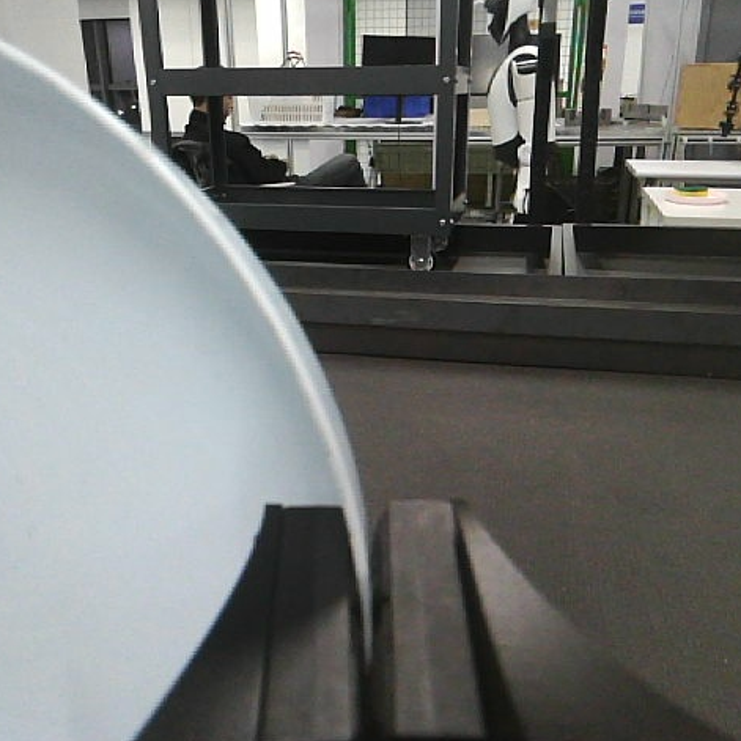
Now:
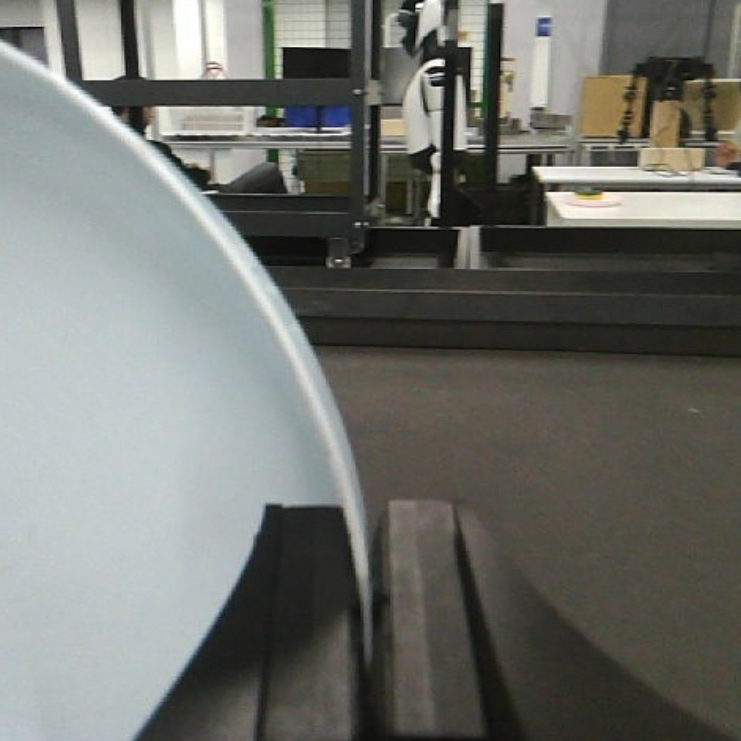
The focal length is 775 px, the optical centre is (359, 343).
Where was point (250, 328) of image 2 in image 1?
moved
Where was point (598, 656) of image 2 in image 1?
on the gripper
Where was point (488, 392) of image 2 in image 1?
[599, 423]
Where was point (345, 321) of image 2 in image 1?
[433, 334]
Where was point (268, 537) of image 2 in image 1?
on the gripper
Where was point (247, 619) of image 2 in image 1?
on the gripper
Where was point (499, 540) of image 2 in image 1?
[629, 621]
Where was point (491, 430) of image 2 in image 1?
[607, 472]
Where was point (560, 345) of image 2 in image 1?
[680, 368]
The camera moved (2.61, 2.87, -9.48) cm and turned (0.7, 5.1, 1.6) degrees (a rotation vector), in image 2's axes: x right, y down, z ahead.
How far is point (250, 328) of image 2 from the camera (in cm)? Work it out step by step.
In image 1: it moved, so can't triangulate
Depth ≈ 12.4 cm
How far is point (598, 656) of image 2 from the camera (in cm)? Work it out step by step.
In image 1: it moves with the camera, so can't triangulate
Depth ≈ 7.8 cm
